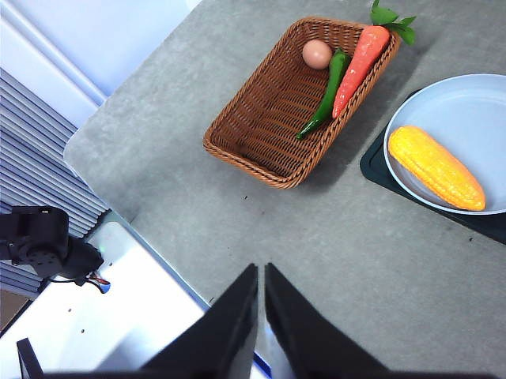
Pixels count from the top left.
- Suppose the image were accidentally flipped top-to-bottom. On which side of centre would the light-blue plate at column 461, row 110 then be, right or left?
= right
- Cropping away the half of the image with the corn, which half would be kept, left or right?
= left
